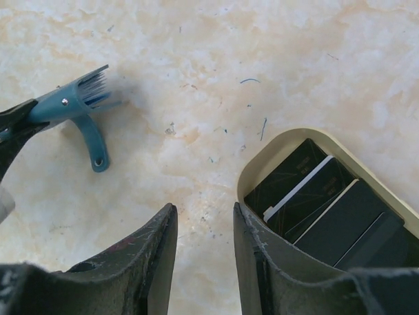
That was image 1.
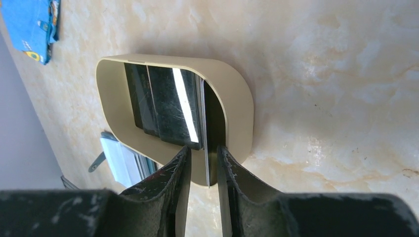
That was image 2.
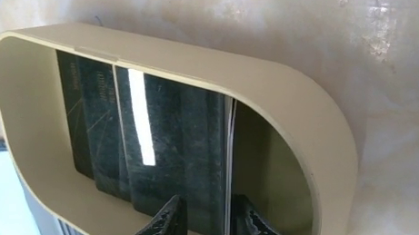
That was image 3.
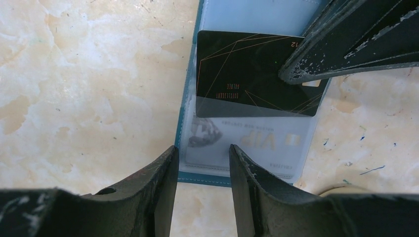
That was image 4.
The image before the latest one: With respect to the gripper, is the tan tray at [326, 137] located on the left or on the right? Right
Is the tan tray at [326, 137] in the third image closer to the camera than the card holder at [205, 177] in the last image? Yes
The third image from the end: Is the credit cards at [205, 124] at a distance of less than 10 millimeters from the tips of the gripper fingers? No
